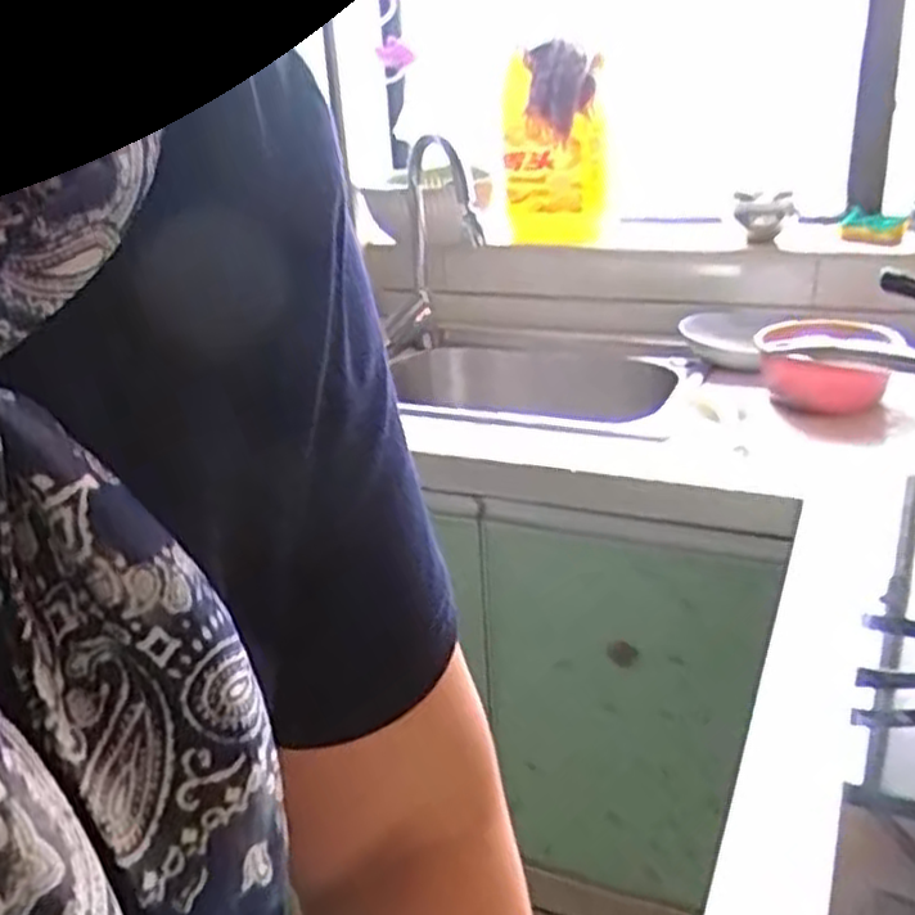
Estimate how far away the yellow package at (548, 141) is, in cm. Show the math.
Endpoints: (555, 39), (554, 245)
Real span ≈ 35.3 cm
Span in the image = sqrt((555 - 554)^2 + (245 - 39)^2) = 206 px
Focal length ≈ 910 px
Distance from the camera = focal length * real span / span in the image = 910 * 35.3 / 206 = 155.9 cm
